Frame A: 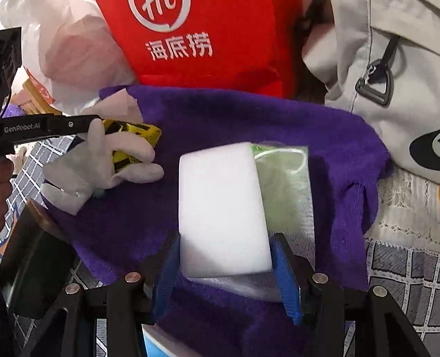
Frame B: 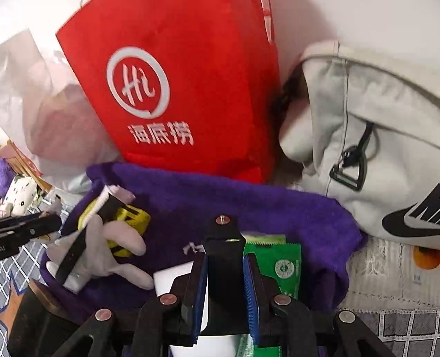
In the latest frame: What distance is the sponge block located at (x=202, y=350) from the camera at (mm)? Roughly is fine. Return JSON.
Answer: {"result_mm": 108}
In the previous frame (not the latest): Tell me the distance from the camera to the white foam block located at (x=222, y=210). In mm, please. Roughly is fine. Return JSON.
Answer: {"result_mm": 112}
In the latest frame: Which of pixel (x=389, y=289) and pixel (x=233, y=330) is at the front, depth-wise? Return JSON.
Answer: {"result": "pixel (x=233, y=330)"}
